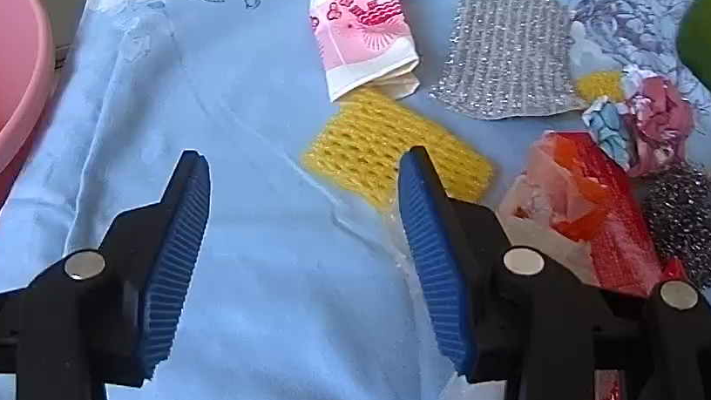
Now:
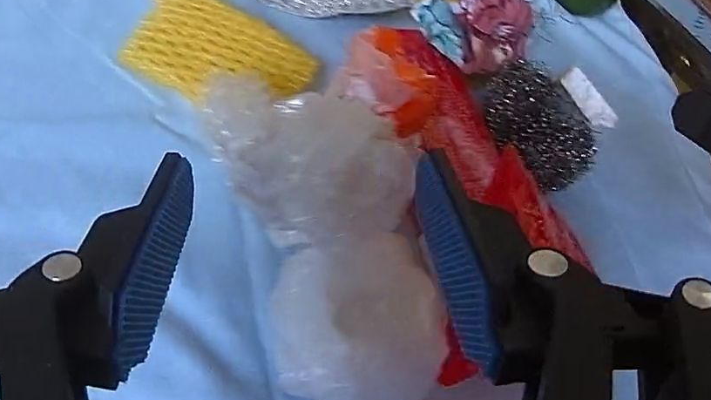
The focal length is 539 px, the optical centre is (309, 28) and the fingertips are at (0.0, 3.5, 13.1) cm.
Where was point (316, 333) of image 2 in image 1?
out of view
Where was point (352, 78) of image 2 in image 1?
[531, 190]
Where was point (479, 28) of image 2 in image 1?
[646, 134]
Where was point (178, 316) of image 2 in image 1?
out of view
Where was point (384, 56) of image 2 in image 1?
[565, 171]
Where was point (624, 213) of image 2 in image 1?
out of view
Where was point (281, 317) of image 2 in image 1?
out of view
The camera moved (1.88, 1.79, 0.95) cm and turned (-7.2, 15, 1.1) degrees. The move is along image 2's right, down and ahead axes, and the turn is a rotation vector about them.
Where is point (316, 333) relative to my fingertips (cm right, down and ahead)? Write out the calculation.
In image 1: out of view, so can't triangulate
Depth ≈ 14.0 cm
Right of the camera ≈ 0.2 cm
Down from the camera ≈ 9.0 cm
Offset = (right, down, depth) - fingertips = (0.2, 9.0, 14.0) - (0.0, 3.5, 13.1) = (0.2, 5.5, 0.9) cm
Would closing now pinch that exact spot? no
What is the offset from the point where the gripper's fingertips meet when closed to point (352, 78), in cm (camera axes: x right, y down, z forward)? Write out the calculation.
In image 1: (531, 190)
Lens distortion: too large to triangulate
Depth ≈ 20.9 cm
Right of the camera = (x - centre x) * depth / focal length = (352 - 309) * 20.9 / 539 = 1.7 cm
Down from the camera = (y - centre y) * depth / focal length = (78 - 28) * 20.9 / 539 = 1.9 cm
Offset = (right, down, depth) - fingertips = (1.7, 1.9, 20.9) - (0.0, 3.5, 13.1) = (1.7, -1.6, 7.8) cm
Would closing now pinch that exact spot? no
